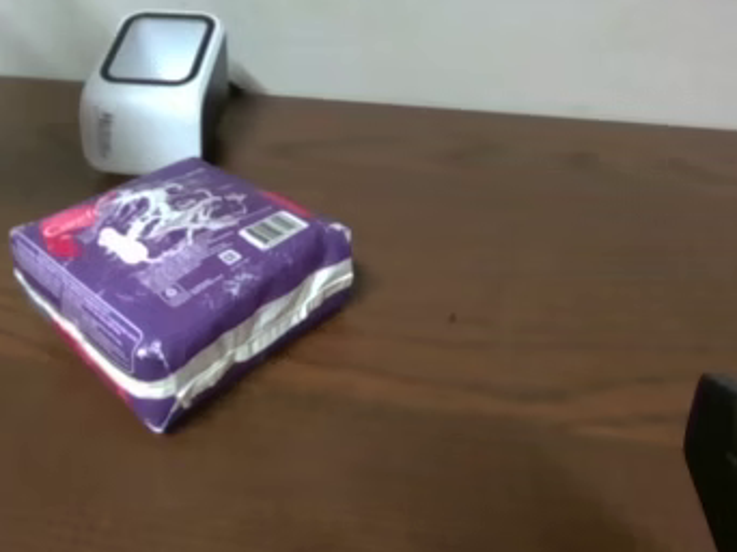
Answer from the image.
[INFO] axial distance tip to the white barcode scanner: 38.0 centimeters.
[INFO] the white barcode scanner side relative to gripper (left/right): Left.
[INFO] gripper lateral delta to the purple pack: 5.9 centimeters left.
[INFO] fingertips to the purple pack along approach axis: 19.6 centimeters.
